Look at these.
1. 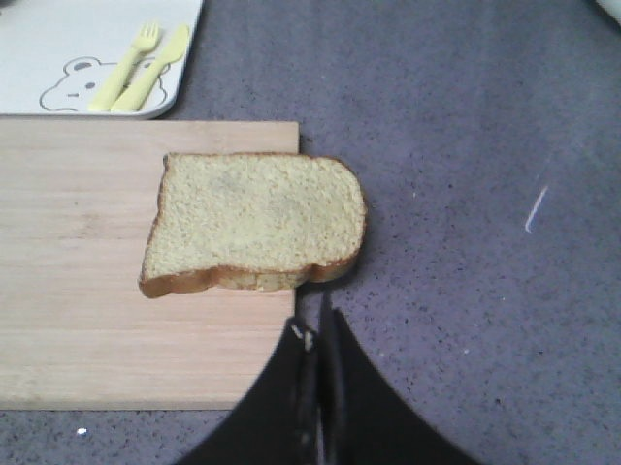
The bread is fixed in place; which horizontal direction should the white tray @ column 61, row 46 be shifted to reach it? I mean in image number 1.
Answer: Right
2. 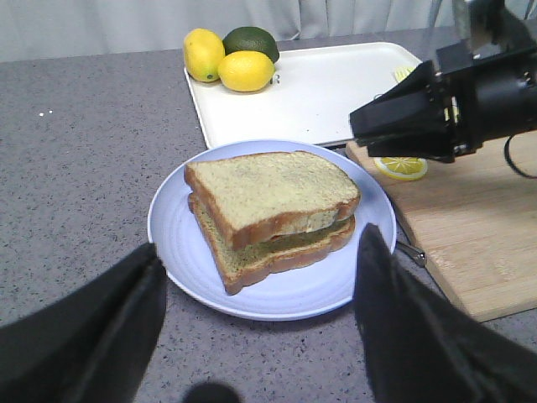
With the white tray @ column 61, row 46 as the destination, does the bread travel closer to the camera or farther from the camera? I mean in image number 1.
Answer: Farther
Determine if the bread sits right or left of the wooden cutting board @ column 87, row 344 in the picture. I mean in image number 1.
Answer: Right
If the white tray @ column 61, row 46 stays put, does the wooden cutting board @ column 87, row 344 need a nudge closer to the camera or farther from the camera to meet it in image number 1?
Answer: Farther
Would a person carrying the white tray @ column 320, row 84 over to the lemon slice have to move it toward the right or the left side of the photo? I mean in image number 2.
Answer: Right
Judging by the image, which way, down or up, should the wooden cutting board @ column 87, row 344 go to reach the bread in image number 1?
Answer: Up
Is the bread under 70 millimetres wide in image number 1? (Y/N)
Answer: N
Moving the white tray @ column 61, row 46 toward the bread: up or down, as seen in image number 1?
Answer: Down
